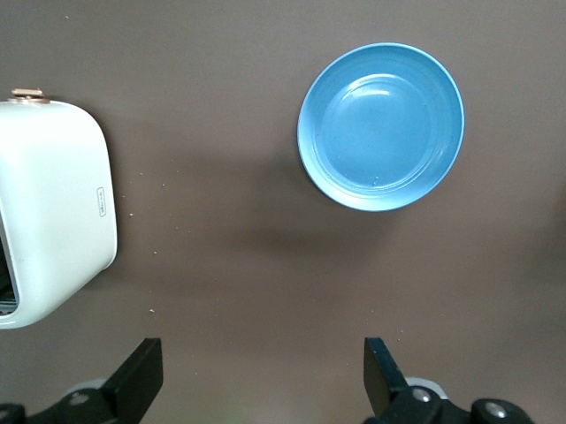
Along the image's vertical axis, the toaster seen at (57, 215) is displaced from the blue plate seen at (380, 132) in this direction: down.
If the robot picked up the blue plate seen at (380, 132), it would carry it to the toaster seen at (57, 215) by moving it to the left in the frame.
